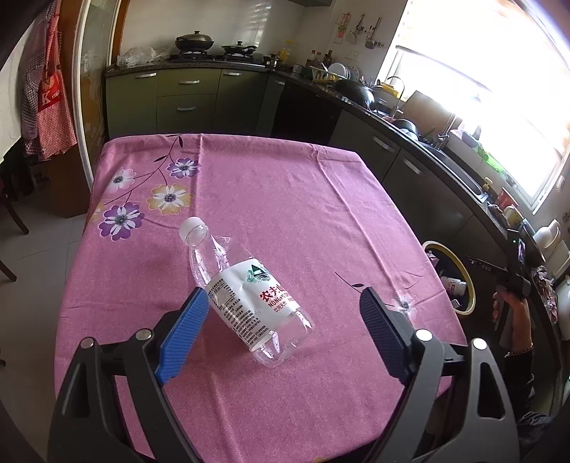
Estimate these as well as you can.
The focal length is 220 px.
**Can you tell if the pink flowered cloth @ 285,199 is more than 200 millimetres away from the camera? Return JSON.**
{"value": true}

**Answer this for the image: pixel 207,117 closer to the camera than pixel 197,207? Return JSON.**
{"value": false}

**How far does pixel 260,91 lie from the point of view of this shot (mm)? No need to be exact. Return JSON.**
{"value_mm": 1523}

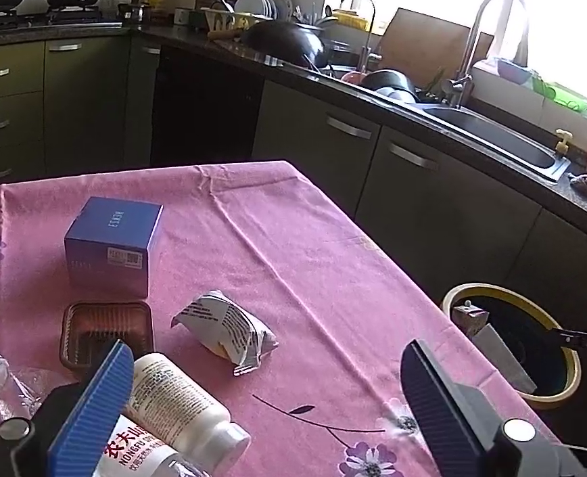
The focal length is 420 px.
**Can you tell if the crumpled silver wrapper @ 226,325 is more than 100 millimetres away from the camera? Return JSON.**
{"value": true}

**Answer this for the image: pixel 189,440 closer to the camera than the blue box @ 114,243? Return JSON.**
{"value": true}

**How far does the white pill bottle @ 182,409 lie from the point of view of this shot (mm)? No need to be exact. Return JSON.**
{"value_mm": 221}

